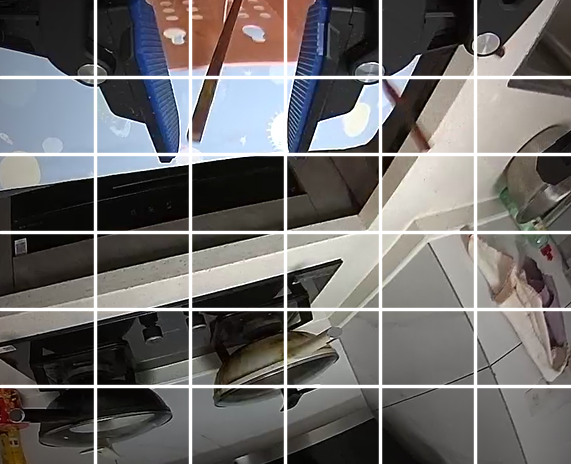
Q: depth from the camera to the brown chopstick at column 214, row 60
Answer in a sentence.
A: I'd say 22.6 cm.
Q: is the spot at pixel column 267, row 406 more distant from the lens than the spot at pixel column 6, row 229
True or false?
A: True
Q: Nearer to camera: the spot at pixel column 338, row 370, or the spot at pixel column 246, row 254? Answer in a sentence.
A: The spot at pixel column 246, row 254 is in front.
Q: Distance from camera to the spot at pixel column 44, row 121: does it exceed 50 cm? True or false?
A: False
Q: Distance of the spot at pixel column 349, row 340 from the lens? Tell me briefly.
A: About 123.9 cm from the camera.
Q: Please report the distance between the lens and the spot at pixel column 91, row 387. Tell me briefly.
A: 71.7 cm from the camera.
